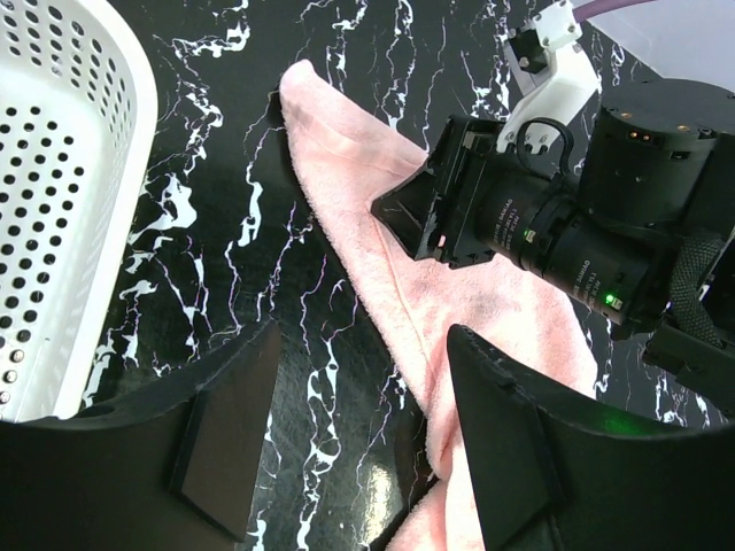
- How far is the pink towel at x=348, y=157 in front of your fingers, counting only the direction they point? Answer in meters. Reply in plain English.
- The forward distance from the fingertips along the gripper's pointing direction to the pink towel at x=348, y=157 is 0.237 m.
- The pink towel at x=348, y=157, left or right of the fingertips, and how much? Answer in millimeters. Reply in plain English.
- Laterally, the pink towel at x=348, y=157 lies away from the gripper tips by 17 mm to the left.
